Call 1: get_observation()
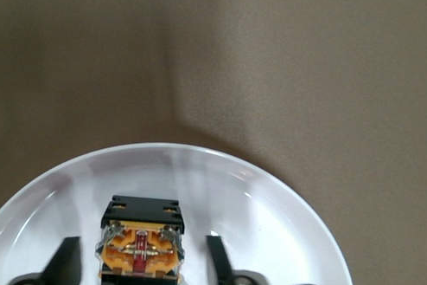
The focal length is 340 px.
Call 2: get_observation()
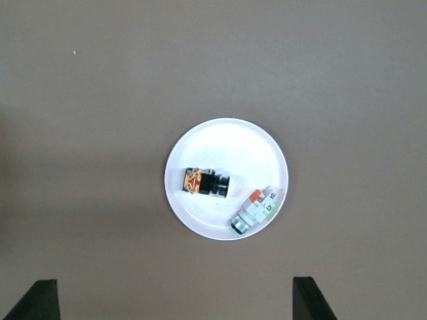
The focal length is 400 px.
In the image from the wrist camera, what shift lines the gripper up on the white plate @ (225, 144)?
Right: 51 mm; up: 3 mm

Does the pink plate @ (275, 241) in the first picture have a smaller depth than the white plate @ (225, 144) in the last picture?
Yes

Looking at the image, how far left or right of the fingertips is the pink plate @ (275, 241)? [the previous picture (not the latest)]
Right: 64 mm

